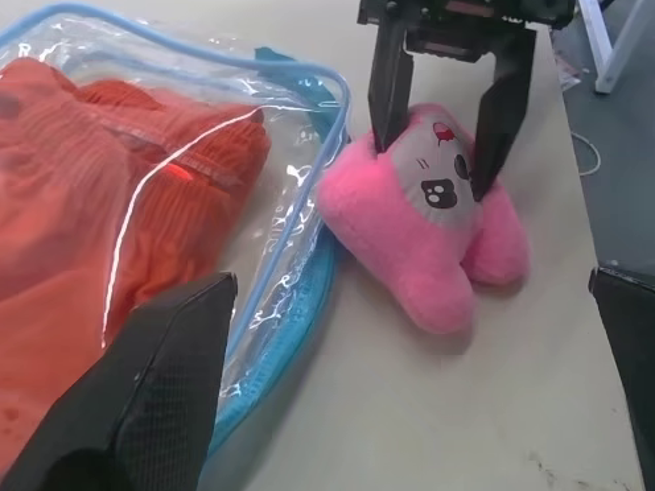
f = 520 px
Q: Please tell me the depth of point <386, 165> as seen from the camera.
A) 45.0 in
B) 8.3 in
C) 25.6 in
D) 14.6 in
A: B
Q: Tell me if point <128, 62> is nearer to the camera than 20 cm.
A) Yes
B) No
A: B
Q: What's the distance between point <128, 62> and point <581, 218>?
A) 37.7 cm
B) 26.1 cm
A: B
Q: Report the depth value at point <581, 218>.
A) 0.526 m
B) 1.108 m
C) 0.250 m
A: C
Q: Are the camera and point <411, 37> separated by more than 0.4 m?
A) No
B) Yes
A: A
